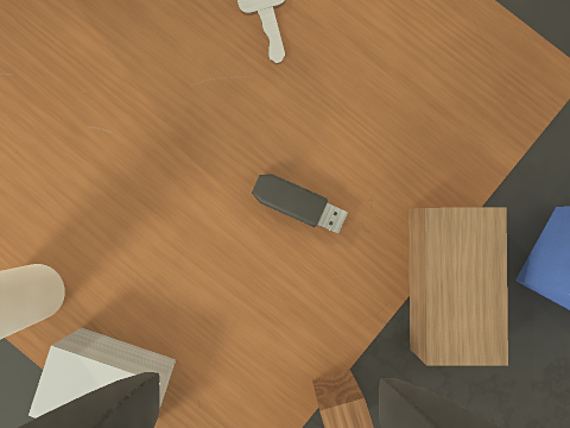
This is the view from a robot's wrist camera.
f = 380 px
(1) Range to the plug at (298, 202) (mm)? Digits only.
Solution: 189
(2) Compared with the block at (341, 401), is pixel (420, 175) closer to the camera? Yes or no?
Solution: no
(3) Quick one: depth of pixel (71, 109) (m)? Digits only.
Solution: 0.195
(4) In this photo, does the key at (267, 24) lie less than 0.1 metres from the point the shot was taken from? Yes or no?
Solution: no
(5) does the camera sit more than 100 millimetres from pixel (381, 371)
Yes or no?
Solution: yes
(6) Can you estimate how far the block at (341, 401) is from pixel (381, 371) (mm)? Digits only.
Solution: 39
